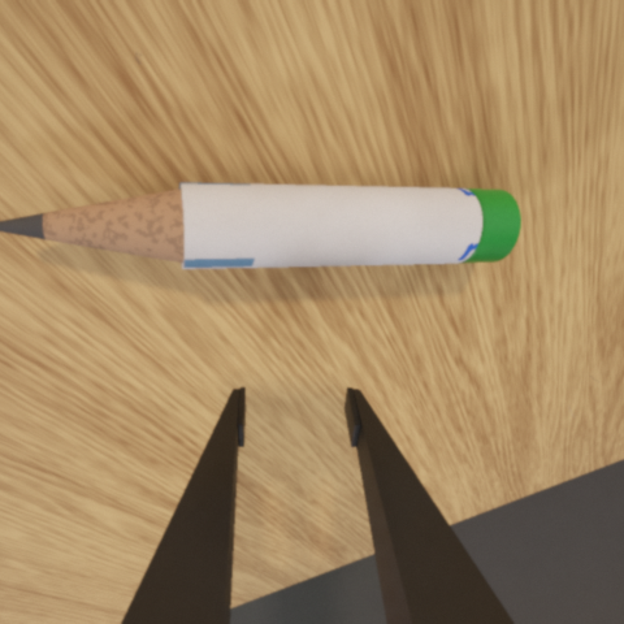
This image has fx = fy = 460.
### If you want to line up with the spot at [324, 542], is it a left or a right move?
right

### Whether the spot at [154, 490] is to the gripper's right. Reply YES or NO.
NO

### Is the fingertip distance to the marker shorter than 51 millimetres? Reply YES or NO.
NO

